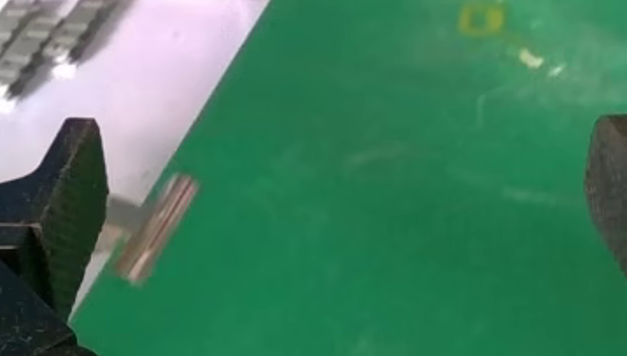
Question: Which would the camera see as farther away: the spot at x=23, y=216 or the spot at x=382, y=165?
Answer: spot at x=382, y=165

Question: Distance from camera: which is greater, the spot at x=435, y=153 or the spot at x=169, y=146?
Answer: spot at x=169, y=146

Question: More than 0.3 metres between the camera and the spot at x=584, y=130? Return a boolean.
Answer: True

